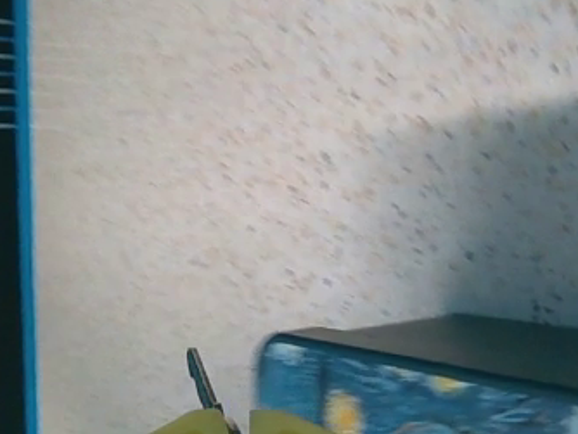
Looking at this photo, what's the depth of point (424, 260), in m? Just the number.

0.246

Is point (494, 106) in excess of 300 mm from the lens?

no

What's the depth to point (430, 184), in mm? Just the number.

242

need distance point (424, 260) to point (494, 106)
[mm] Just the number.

59

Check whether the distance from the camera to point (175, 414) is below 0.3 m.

no

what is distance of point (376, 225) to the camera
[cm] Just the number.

26.4

